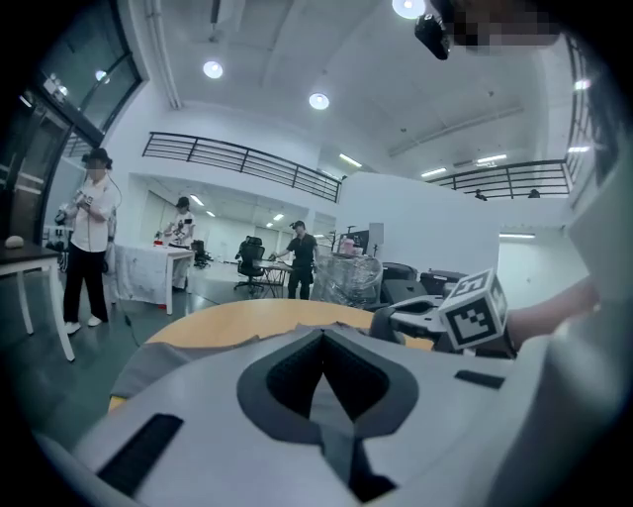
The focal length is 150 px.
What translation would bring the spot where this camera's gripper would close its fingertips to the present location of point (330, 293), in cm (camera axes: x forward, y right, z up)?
(130.5, 10.5, -32.3)

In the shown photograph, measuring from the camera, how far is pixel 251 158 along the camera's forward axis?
11.676 feet

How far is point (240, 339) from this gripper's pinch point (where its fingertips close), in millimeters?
389

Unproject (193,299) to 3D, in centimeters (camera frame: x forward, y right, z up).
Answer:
(193.6, -202.6, -72.3)

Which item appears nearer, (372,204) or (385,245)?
(385,245)

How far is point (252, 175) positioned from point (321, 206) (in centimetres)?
216.4

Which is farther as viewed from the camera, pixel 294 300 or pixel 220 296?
pixel 220 296

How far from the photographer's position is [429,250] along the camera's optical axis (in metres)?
2.033

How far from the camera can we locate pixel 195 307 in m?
1.712

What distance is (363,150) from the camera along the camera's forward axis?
5.115m

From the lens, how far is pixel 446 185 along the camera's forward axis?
312.3 centimetres

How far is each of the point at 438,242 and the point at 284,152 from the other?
461.6 centimetres

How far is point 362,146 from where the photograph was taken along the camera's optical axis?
505.1cm

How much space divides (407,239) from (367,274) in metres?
1.577

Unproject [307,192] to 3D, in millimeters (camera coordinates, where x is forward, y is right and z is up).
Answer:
(4218, -356, 1841)

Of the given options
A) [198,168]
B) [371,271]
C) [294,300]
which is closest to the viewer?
[294,300]

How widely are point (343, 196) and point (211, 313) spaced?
4607 mm

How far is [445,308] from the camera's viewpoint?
14.7 cm

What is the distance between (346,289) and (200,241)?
705.1 centimetres

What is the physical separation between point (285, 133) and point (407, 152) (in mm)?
4938

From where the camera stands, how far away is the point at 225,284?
3.191m

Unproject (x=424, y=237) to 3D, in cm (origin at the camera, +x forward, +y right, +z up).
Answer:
(213.3, 172.1, 28.7)

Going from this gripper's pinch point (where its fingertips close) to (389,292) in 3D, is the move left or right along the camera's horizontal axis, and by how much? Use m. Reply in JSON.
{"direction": "right", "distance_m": 0.425}

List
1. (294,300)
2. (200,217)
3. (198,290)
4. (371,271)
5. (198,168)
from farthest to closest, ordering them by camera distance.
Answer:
1. (200,217)
2. (198,168)
3. (198,290)
4. (371,271)
5. (294,300)

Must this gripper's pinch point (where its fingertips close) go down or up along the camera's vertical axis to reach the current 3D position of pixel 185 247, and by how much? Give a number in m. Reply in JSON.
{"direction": "up", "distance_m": 0.186}

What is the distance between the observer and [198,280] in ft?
9.742

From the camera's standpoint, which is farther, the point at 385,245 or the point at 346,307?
the point at 385,245
